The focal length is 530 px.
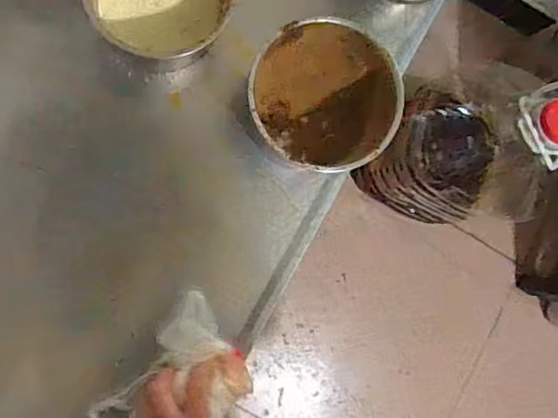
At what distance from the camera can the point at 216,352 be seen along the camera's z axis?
55.6cm

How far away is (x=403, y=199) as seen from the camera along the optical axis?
3.715 ft

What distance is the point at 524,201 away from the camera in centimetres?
136.5

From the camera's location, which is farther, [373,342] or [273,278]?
[373,342]

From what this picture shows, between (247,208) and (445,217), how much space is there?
1.984 feet

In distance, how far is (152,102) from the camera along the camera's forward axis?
0.584 m

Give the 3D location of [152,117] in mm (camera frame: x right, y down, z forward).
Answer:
(-147, -106, 589)

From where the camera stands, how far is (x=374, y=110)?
1.860 ft

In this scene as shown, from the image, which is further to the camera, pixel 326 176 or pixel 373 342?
pixel 373 342

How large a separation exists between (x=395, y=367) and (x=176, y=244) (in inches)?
33.40

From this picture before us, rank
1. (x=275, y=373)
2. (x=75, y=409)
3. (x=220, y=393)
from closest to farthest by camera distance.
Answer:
1. (x=220, y=393)
2. (x=75, y=409)
3. (x=275, y=373)

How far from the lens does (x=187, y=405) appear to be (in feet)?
1.733

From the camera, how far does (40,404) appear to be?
590mm

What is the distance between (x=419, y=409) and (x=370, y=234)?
413 millimetres

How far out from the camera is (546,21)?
1258mm

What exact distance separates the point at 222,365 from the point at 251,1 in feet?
1.436

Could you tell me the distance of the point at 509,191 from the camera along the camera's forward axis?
54.16 inches

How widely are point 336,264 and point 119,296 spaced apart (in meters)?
0.729

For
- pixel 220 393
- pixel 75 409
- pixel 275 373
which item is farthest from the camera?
pixel 275 373

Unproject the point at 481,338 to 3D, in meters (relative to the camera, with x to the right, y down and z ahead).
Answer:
(0.467, 0.299, 1.371)

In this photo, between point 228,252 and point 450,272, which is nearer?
point 228,252

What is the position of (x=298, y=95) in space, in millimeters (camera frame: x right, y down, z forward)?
(19, -129, 595)

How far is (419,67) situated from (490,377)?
0.759 m
